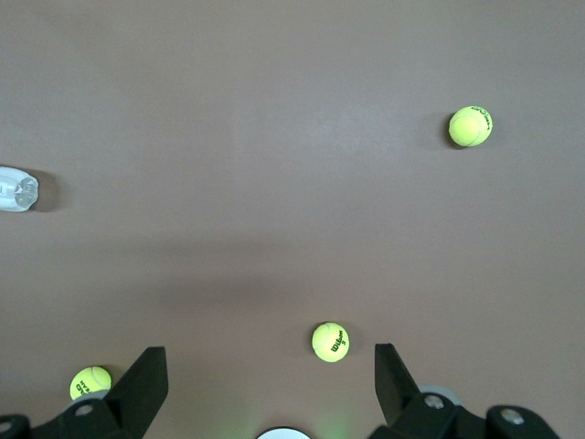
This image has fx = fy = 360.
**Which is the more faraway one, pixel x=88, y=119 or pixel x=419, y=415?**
pixel x=88, y=119

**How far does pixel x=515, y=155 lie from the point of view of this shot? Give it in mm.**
~640 millimetres

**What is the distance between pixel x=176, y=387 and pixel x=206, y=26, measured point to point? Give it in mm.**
~687 millimetres

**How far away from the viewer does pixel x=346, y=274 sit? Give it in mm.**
~672 millimetres

